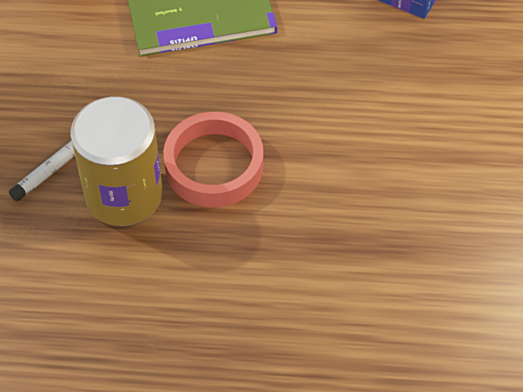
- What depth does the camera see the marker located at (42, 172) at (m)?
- The camera is 1.22 metres from the marker located at (42, 172).
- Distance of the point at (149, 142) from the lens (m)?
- Roughly 1.12 metres.
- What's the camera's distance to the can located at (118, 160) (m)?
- 1.11 metres, roughly.
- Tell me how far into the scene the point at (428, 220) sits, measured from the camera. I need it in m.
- Its depth is about 1.20 metres.
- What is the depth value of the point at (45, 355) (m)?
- About 1.13 metres.
